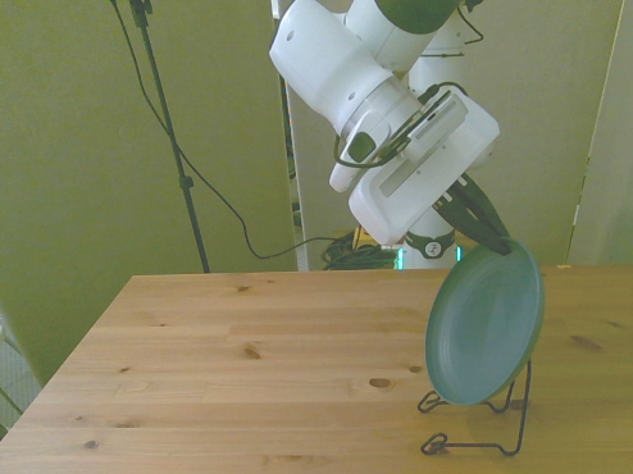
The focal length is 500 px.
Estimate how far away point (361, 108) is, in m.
0.511
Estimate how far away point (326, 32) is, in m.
0.503
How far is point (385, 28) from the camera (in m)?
0.526
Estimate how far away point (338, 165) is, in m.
0.510
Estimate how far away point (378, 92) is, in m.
0.508
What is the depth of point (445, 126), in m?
0.554
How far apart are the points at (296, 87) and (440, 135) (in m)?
0.164
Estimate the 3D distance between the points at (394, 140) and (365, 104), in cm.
4.7
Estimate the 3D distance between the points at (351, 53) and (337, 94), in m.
0.042
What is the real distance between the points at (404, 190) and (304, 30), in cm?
18.8
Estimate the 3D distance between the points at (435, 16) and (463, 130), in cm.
11.7
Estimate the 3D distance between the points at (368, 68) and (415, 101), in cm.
5.9
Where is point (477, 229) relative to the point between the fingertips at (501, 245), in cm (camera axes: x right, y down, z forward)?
-3.2, -1.5, -1.7
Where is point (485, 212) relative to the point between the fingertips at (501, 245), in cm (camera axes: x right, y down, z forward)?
-2.2, -3.6, -1.2
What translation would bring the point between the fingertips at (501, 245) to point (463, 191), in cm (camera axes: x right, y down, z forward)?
-4.7, -5.8, -1.5
